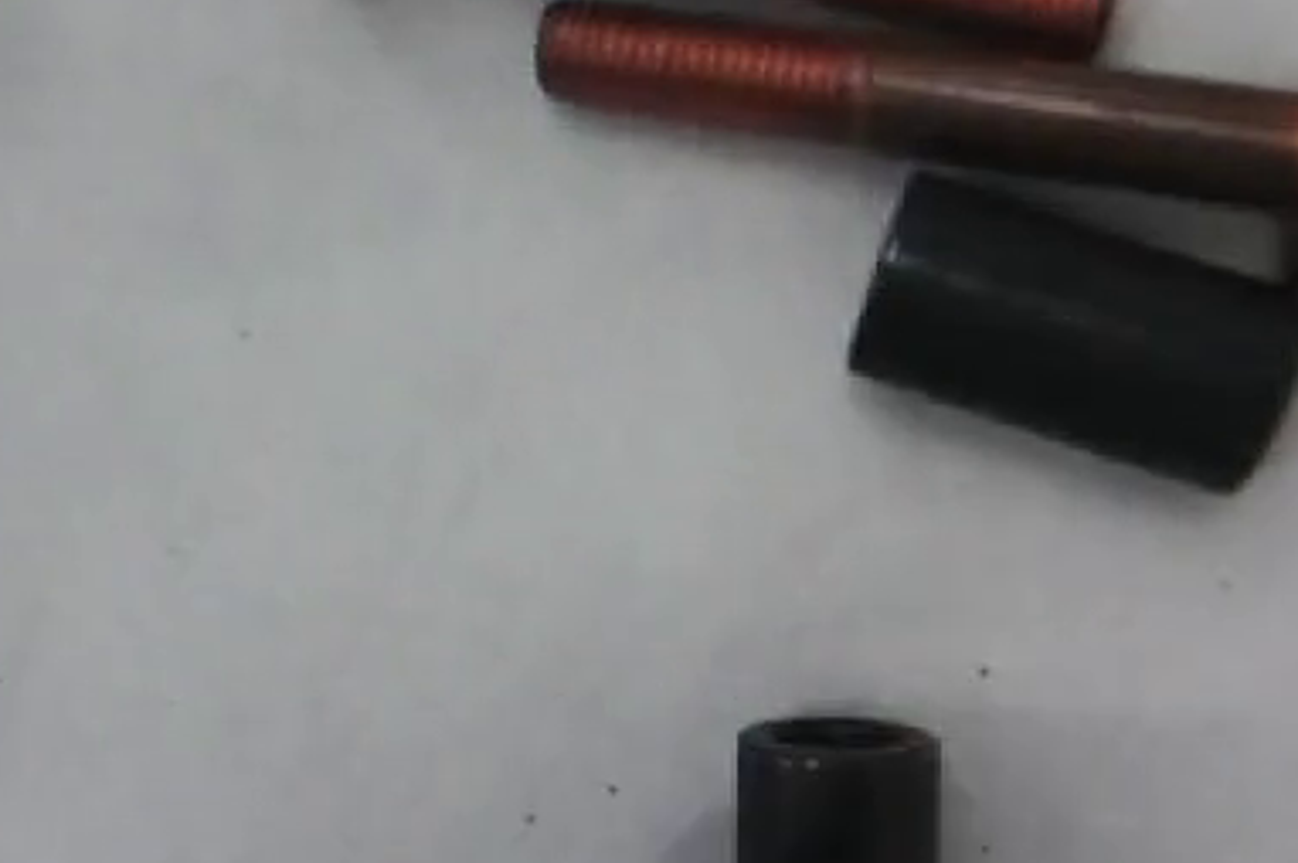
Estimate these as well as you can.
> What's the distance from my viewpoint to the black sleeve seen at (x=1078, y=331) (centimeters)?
The camera sees the black sleeve seen at (x=1078, y=331) at a depth of 13.4 centimeters.
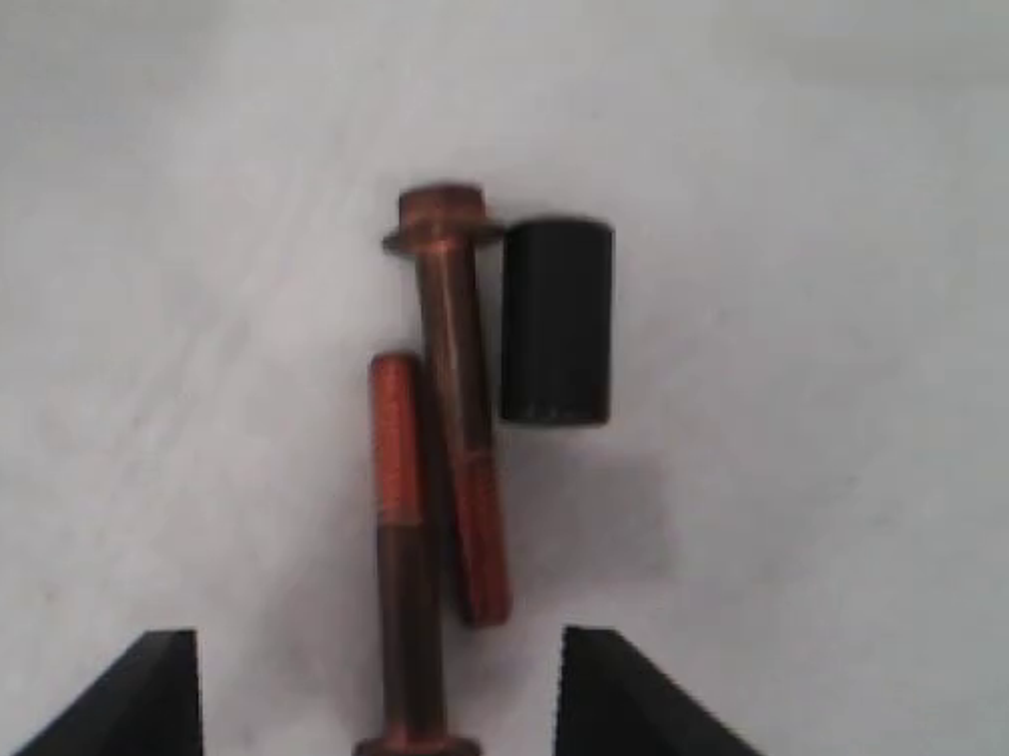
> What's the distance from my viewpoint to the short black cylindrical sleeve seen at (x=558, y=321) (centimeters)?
The camera sees the short black cylindrical sleeve seen at (x=558, y=321) at a depth of 15.7 centimeters.
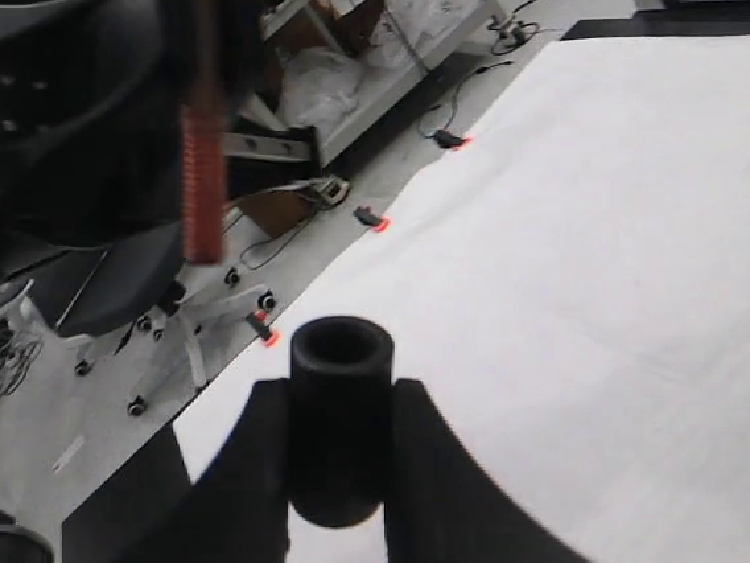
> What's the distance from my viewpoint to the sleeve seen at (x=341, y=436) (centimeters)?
The camera sees the sleeve seen at (x=341, y=436) at a depth of 10.4 centimeters.
